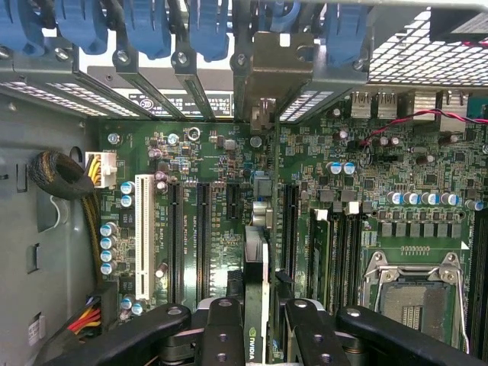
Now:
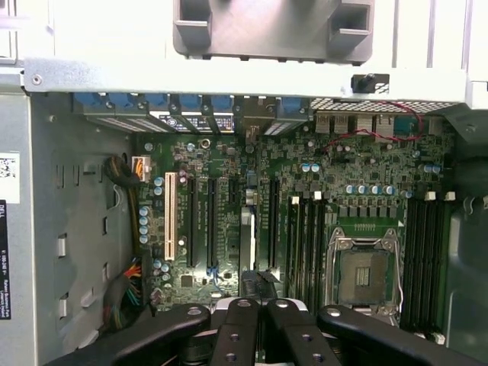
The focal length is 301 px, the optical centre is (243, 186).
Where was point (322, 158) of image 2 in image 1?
[357, 154]
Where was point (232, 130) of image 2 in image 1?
[231, 114]
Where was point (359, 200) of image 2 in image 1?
[408, 214]
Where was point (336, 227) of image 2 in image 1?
[376, 251]
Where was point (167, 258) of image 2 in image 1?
[139, 296]
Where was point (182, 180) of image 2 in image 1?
[160, 185]
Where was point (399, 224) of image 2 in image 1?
[463, 246]
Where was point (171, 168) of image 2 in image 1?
[146, 168]
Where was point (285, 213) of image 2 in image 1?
[305, 232]
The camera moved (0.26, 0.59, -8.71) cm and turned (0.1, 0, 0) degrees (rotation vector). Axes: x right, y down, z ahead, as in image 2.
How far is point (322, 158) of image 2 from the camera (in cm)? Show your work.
Match in image 1: (357, 154)
Lens distortion: small
Without the rotation = (357, 154) rotated by (-0.1, 0, 0) degrees = (357, 155)
Parallax in x = 357 - 322 = 35 px
Pixels from centre = 357 - 243 = 114 px
Depth = (focal length * move right - pixels from centre * move ahead) / parallax = (301 * 0.26 - 114 * (-8.71)) / 35 = (78.26 - (-992.94)) / 35 = 1071.2 / 35 = 30.6 cm
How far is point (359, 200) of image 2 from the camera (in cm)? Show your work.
Match in image 1: (408, 214)
Lens distortion: small
Without the rotation = (408, 214) rotated by (-0.1, 0, 0) degrees = (408, 215)
Parallax in x = 408 - 359 = 49 px
Pixels from centre = 408 - 243 = 165 px
Depth = (focal length * move right - pixels from centre * move ahead) / parallax = (301 * 0.26 - 165 * (-8.71)) / 49 = (78.26 - (-1437.15)) / 49 = 1515.41 / 49 = 30.9 cm
